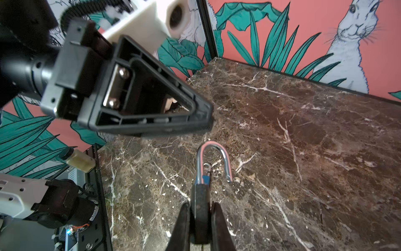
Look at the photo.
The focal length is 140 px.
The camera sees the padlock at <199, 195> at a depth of 84 millimeters.
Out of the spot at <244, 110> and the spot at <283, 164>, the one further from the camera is the spot at <244, 110>.
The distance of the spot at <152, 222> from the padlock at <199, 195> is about 343 millimeters.
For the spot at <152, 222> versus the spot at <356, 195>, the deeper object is the spot at <152, 222>.
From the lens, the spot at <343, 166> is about 289 millimeters away.
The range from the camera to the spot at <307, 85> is 435 millimeters.
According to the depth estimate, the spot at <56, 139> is 553 millimeters from the camera.
